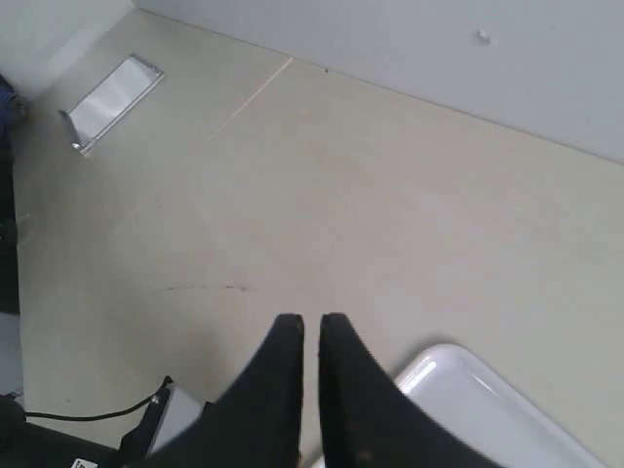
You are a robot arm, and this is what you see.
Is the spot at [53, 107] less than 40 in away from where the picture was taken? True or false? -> false
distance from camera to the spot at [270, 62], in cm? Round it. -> 95 cm
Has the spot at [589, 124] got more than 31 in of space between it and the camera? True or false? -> false
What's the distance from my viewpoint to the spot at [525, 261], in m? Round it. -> 0.43 m
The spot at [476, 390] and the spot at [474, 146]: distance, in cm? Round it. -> 27 cm
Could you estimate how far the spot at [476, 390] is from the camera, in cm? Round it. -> 39 cm
